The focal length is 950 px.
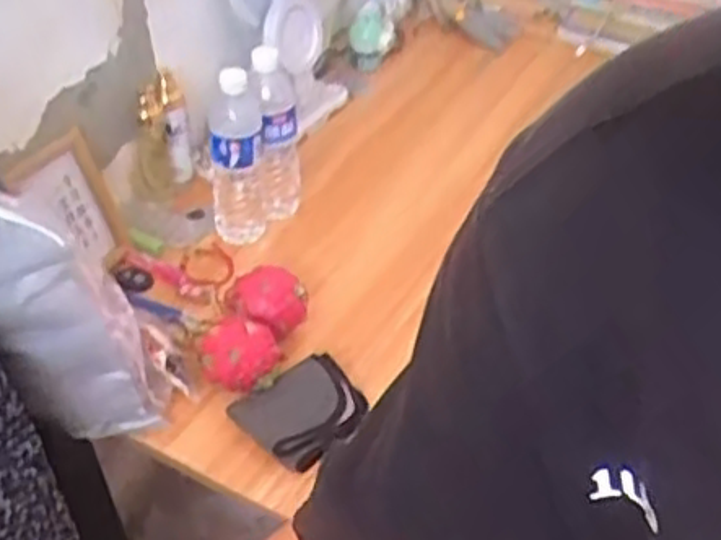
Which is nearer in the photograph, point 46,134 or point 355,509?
point 355,509

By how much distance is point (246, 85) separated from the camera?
1.17 meters

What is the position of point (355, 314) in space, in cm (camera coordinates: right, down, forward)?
(-0.6, 5.2, 110.9)

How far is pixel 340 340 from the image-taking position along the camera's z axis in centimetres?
107.4

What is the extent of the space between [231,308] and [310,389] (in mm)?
138

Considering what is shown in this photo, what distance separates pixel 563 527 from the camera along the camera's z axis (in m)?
0.35

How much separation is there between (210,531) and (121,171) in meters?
0.57

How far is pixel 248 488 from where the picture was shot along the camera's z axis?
0.92 meters

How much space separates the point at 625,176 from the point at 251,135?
36.25 inches

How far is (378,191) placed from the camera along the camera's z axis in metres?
1.34

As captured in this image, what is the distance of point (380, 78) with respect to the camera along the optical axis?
1.62 meters

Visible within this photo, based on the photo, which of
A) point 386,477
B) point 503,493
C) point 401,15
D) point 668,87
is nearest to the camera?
point 668,87

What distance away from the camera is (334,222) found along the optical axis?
4.243 ft

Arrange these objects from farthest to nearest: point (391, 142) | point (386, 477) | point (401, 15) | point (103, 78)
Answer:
point (401, 15)
point (391, 142)
point (103, 78)
point (386, 477)

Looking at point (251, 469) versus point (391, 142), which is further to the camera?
point (391, 142)

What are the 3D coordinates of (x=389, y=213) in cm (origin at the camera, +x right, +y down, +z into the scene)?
(3.9, -7.6, 128.8)

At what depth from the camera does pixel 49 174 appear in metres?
1.20

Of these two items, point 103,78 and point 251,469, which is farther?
point 103,78

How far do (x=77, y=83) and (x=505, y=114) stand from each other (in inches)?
25.98

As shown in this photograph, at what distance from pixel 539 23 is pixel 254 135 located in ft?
2.46

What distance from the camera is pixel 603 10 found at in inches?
65.41

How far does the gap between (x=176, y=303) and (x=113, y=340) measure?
256 mm

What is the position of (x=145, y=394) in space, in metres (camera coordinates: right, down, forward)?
(-0.221, 0.128, 0.974)
